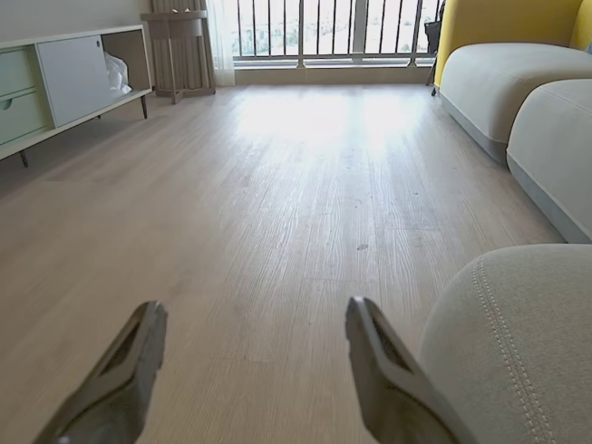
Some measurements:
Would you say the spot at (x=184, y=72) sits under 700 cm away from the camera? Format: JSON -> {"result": true}
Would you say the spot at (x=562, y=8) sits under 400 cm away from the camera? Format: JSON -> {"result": true}
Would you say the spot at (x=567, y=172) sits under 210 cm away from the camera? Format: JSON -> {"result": true}
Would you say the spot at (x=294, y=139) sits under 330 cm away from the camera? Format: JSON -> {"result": true}
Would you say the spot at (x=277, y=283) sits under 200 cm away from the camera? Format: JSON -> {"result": true}
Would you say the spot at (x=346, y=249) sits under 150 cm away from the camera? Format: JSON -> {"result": true}
